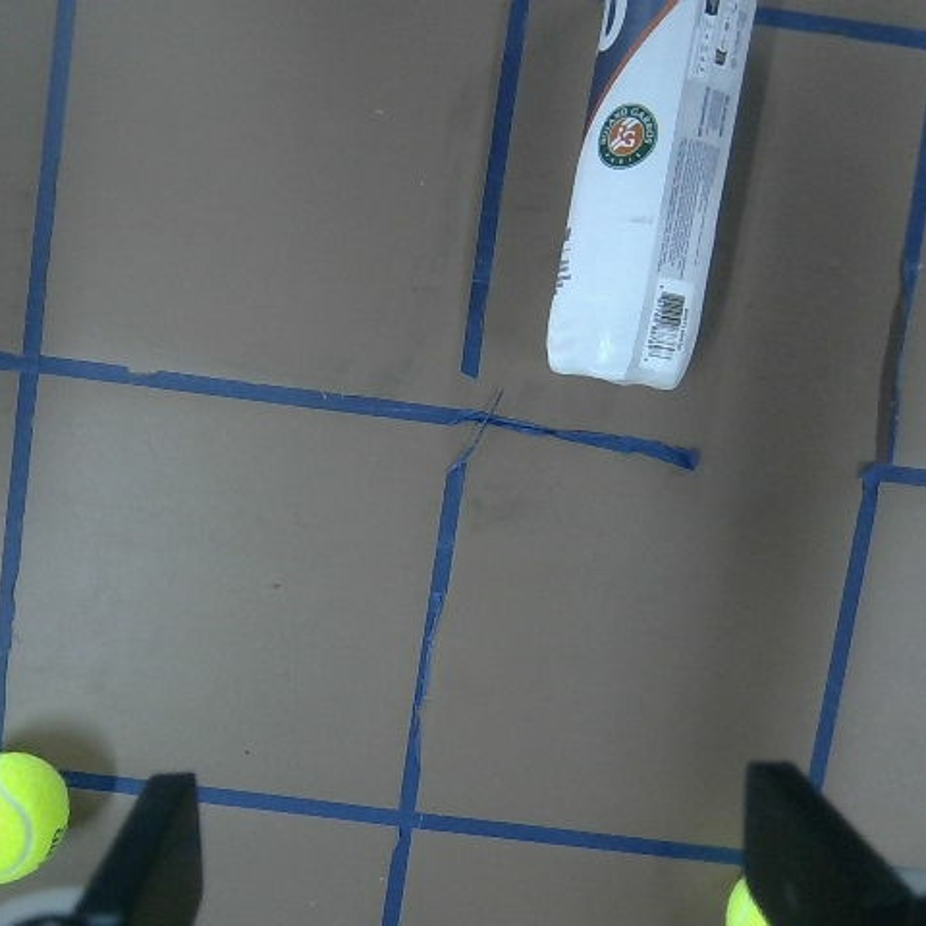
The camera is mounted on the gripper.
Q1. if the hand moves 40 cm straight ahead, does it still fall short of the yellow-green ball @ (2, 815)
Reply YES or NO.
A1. NO

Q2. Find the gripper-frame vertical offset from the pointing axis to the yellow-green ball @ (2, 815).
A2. 15.5 cm down

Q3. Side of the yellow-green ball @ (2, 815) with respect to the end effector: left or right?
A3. left

